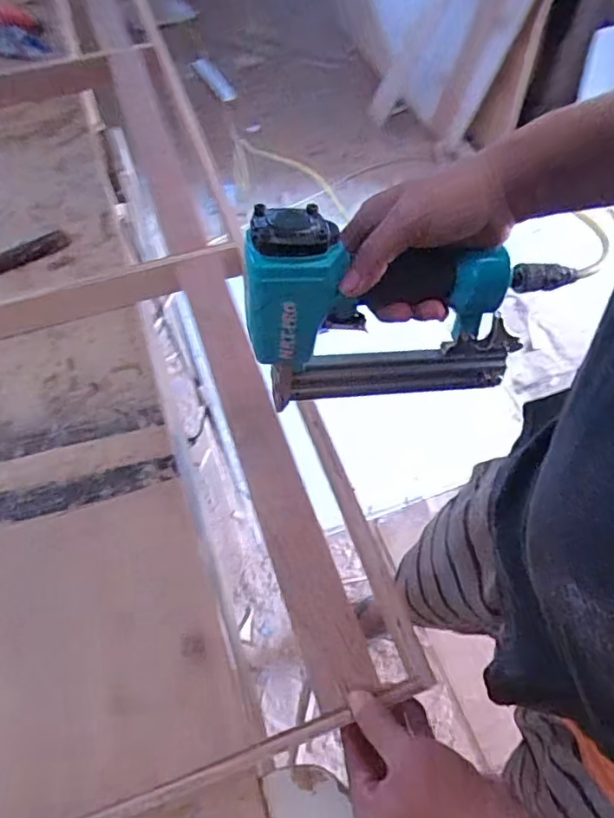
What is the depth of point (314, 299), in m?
0.407
